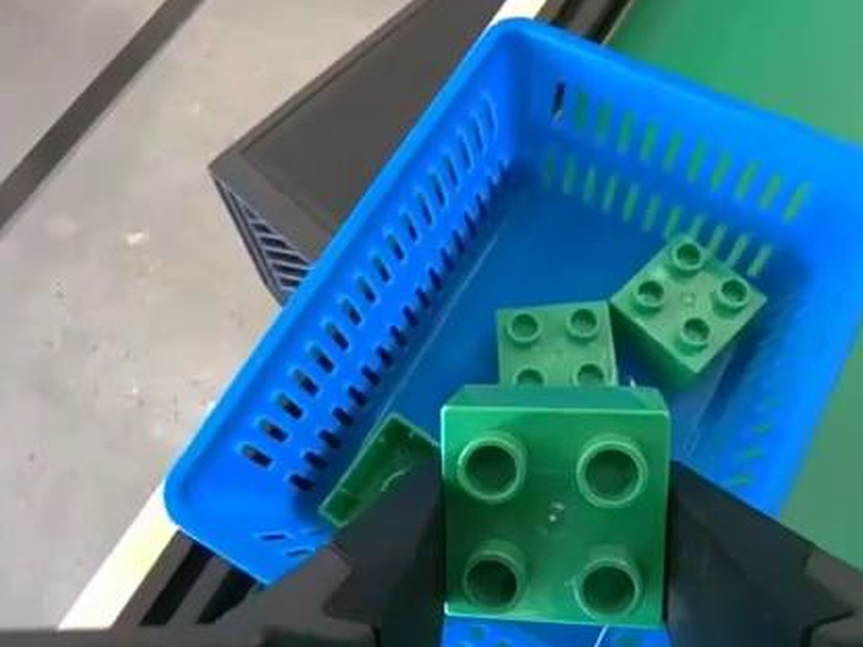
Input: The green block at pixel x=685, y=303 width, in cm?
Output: Maybe 3.3 cm.
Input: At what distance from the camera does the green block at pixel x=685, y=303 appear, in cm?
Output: It's about 18.0 cm away.
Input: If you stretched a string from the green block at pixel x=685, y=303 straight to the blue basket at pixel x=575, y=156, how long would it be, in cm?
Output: Approximately 5.4 cm.
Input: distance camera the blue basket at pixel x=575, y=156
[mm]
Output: Its depth is about 195 mm.
